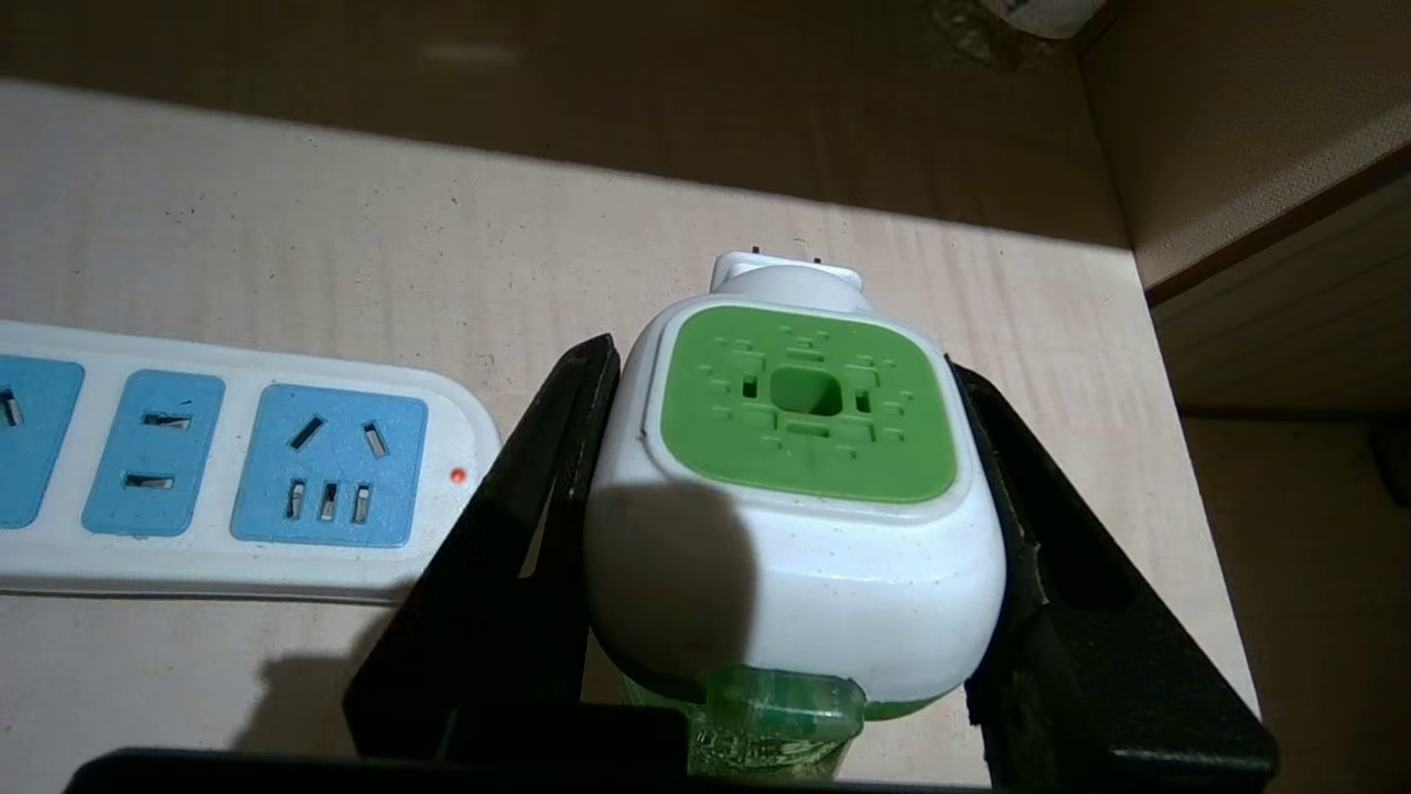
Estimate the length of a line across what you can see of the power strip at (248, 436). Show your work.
Physical span: about 5.5 cm
Edges: (244, 596), (251, 349)
Span in pixels = sqrt((251 - 244)^2 + (596 - 349)^2) = 247 px
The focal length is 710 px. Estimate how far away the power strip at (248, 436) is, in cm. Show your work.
Depth = focal length * physical span / span in pixels = 710 * 5.5 / 247 = 15.8 cm
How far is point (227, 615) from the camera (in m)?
0.17
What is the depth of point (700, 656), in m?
0.07
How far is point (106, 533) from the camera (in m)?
0.14
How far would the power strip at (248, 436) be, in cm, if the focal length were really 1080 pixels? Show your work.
Depth = focal length * physical span / span in pixels = 1080 * 5.5 / 247 = 24.0 cm
